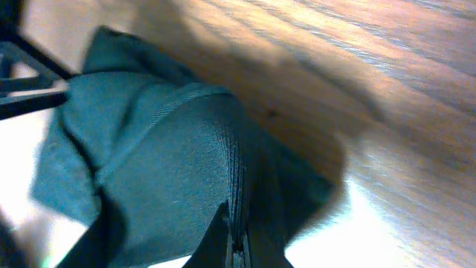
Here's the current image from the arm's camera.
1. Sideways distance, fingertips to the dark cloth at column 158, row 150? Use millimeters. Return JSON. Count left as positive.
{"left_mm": 40}
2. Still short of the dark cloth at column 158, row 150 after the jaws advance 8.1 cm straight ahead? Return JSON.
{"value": false}
